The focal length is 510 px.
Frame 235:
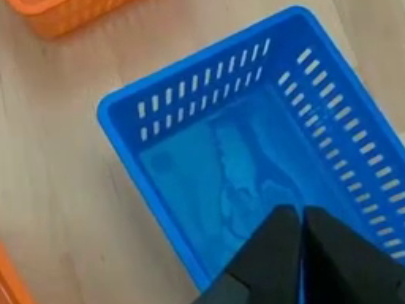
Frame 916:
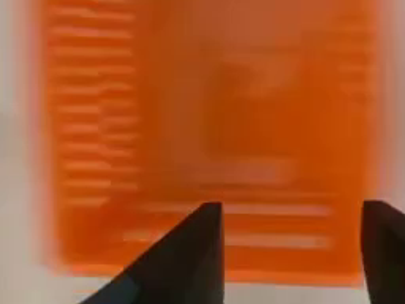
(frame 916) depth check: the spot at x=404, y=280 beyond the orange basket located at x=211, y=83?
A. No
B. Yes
A
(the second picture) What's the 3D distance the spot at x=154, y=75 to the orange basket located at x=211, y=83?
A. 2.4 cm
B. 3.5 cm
A
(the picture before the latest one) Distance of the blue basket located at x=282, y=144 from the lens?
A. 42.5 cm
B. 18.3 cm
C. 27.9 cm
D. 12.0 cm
C
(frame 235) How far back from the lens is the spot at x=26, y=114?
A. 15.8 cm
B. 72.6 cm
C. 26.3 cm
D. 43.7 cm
C
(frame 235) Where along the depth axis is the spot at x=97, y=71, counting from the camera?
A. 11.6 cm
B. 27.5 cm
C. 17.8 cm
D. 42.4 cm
B
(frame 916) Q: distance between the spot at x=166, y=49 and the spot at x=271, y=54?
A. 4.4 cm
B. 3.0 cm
A
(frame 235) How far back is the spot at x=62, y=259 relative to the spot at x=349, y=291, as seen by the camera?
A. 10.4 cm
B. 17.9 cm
B
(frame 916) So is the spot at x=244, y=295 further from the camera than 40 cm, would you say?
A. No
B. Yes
A
